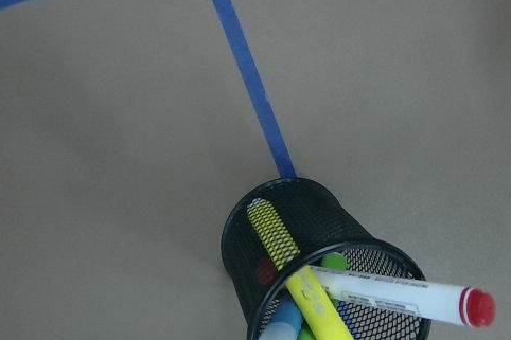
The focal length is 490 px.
the red-capped white marker seen at [441, 302] longest visible dimension: 0.082m.
camera range to the red-capped white marker seen at [441, 302]: 0.203m.
the red-capped white marker seen at [441, 302] measured width: 0.014m.
